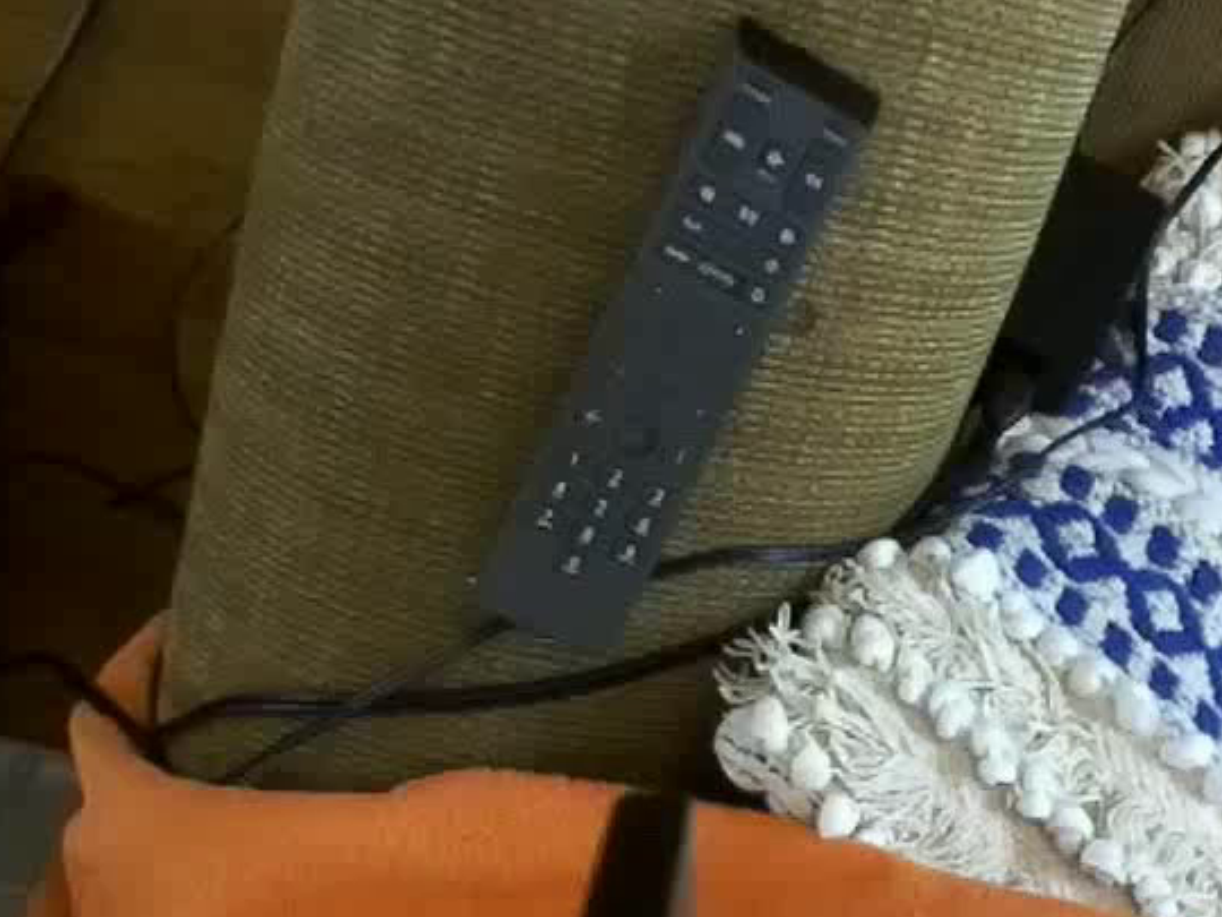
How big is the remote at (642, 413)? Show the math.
Actual size ≈ 18.0 cm
Endpoints: (537, 633), (813, 60)
Size in pixels = √((813 − 537)² + (633 − 60)²) = 636 px
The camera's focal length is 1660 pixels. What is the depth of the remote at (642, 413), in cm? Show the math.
Distance = focal length × actual size / size in pixels = 1660 × 18.0 / 636 = 47.0 cm
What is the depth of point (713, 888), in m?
0.495
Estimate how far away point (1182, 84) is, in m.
0.712
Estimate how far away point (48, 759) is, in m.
1.103
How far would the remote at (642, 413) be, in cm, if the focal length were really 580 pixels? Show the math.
Distance = focal length × actual size / size in pixels = 580 × 18.0 / 636 = 16.4 cm
